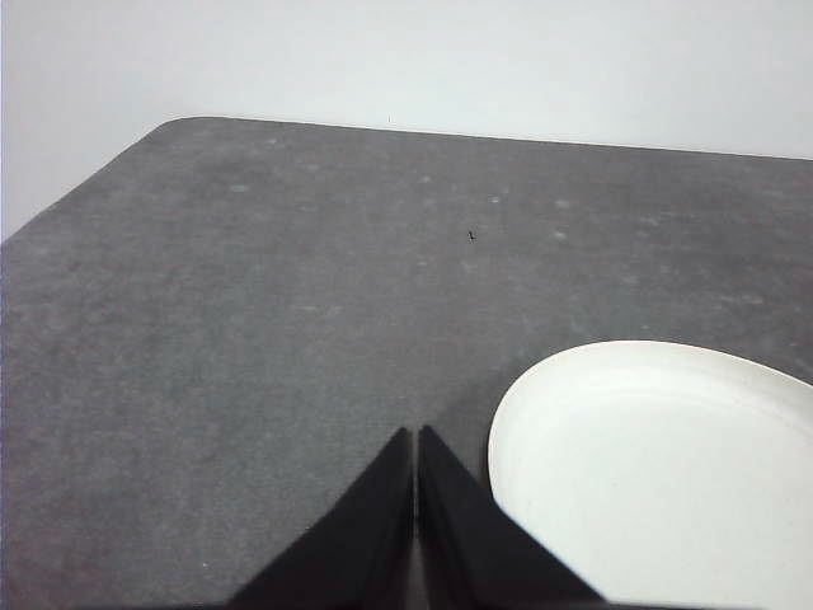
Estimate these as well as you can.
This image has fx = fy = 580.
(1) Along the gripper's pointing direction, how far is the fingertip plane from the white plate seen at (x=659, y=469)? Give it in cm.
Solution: 12.7
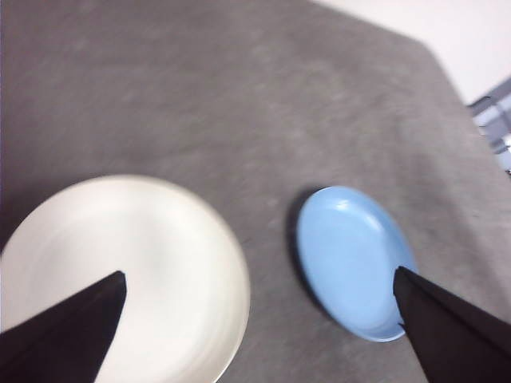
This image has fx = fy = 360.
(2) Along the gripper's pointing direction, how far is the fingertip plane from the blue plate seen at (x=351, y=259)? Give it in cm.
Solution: 31.0
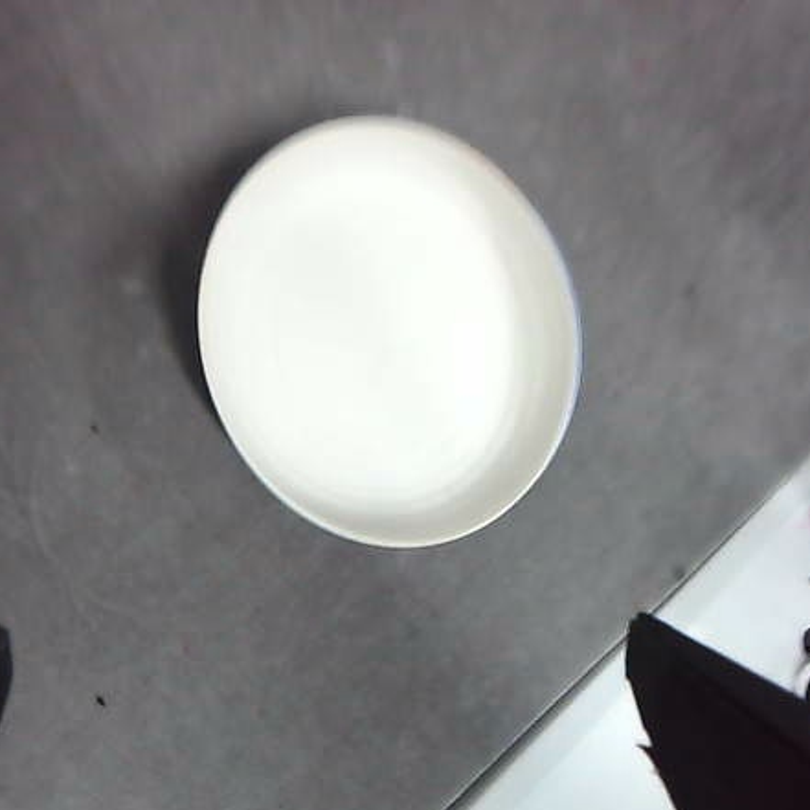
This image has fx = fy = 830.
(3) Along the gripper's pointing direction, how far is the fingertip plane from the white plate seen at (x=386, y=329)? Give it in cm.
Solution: 31.4
